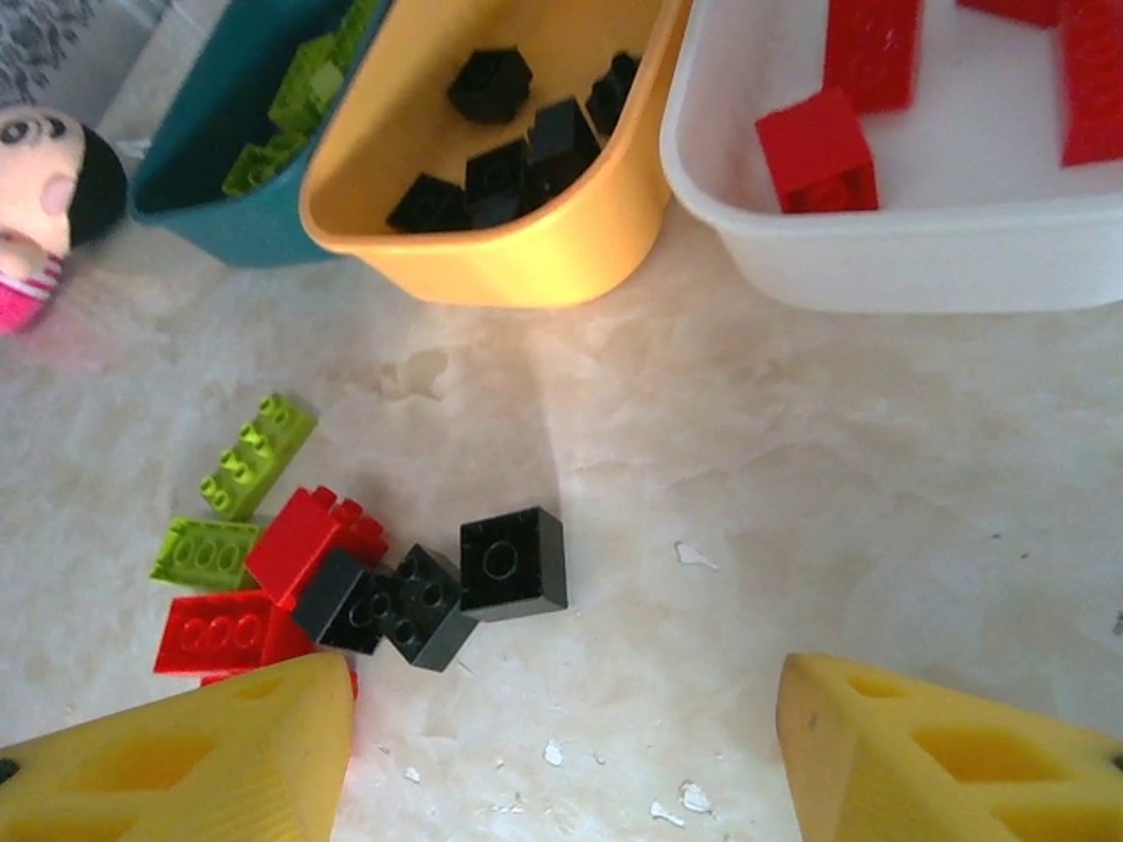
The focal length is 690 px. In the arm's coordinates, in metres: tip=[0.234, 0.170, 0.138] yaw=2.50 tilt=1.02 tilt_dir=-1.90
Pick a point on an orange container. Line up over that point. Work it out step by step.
Orange container: at (395, 130)
Where the gripper would land: (767, 742)
Offset right in the image: about -0.133 m
Offset up in the image: about 0.283 m
Image right, in the arm's axes = (cos(yaw), sin(yaw)) = (cos(2.50), sin(2.50)) = (-0.801, 0.598)
Image up, in the arm's axes = (-sin(yaw), cos(yaw)) = (-0.598, -0.801)
Move = offset right * image right + offset up * image up = -0.133 * (-0.801, 0.598) + 0.283 * (-0.598, -0.801) = (-0.063, -0.306) m
New position = tip + move = (0.234, 0.170) + (-0.063, -0.306) = (0.171, -0.136) m
Length of the move = sqrt((-0.063)^2 + (-0.306)^2) = 0.312 m
Lined up to begin with (within 0.02 m)? 0.312 >= 0.02, so no
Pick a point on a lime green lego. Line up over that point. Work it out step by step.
Lime green lego: at (271, 439)
Where the gripper would land: (767, 742)
Offset right in the image: about -0.211 m
Offset up in the image: about 0.140 m
Image right, in the arm's axes = (cos(yaw), sin(yaw)) = (cos(2.50), sin(2.50)) = (-0.801, 0.598)
Image up, in the arm's axes = (-sin(yaw), cos(yaw)) = (-0.598, -0.801)
Move = offset right * image right + offset up * image up = -0.211 * (-0.801, 0.598) + 0.140 * (-0.598, -0.801) = (0.085, -0.238) m
New position = tip + move = (0.234, 0.170) + (0.085, -0.238) = (0.319, -0.068) m
Length of the move = sqrt(0.085^2 + (-0.238)^2) = 0.253 m
Lined up to begin with (within 0.02 m)? 0.253 >= 0.02, so no
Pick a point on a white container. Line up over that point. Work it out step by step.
White container: at (979, 228)
Where the gripper would land: (767, 742)
Offset right in the image: about 0.081 m
Offset up in the image: about 0.108 m
Image right, in the arm's axes = (cos(yaw), sin(yaw)) = (cos(2.50), sin(2.50)) = (-0.801, 0.598)
Image up, in the arm's axes = (-sin(yaw), cos(yaw)) = (-0.598, -0.801)
Move = offset right * image right + offset up * image up = 0.081 * (-0.801, 0.598) + 0.108 * (-0.598, -0.801) = (-0.129, -0.038) m
New position = tip + move = (0.234, 0.170) + (-0.129, -0.038) = (0.105, 0.132) m
Length of the move = sqrt((-0.129)^2 + (-0.038)^2) = 0.134 m
Lined up to begin with (within 0.02 m)? 0.134 >= 0.02, so no
